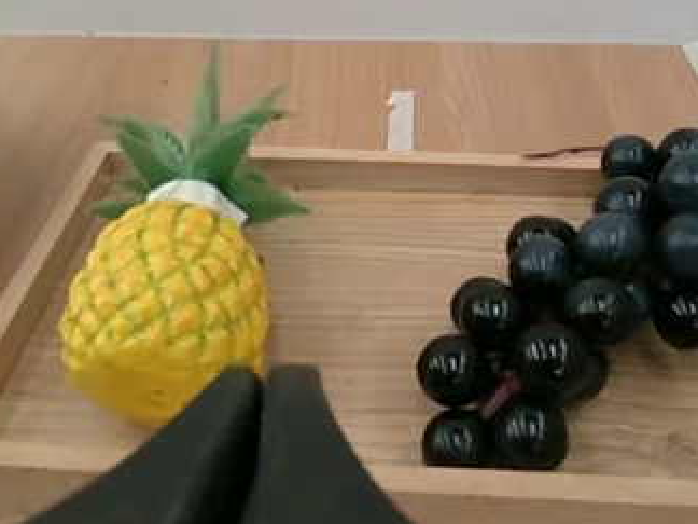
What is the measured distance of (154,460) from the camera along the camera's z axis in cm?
8.6

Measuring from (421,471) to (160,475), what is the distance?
160 mm

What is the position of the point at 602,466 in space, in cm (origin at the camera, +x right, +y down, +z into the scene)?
(7.4, 6.0, 25.1)

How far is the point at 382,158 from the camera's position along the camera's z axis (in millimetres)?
345

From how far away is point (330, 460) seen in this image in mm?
88

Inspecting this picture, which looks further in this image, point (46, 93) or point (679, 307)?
point (46, 93)

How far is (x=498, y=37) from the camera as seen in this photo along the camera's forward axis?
1.546ft

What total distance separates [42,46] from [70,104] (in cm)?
7.5

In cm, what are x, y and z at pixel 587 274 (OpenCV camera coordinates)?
(7.2, 0.4, 25.2)

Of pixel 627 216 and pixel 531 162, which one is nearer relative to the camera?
pixel 627 216

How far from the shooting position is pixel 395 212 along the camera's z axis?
34.2cm

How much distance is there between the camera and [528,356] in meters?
0.235

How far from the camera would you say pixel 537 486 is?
22.8 centimetres

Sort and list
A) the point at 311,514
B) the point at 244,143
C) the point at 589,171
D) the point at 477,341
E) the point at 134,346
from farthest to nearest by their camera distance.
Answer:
the point at 589,171, the point at 244,143, the point at 477,341, the point at 134,346, the point at 311,514

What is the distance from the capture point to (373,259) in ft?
1.056

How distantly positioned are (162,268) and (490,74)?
0.266 m

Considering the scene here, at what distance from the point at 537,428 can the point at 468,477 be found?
0.023 meters

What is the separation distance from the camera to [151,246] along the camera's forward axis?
0.787 feet

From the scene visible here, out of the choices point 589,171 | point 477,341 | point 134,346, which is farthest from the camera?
point 589,171

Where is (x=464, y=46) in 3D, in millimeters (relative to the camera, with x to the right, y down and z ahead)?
(66, -124, 469)

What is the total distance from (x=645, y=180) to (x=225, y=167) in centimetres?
14.1

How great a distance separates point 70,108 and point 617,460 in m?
0.316

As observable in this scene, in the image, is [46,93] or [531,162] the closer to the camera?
[531,162]
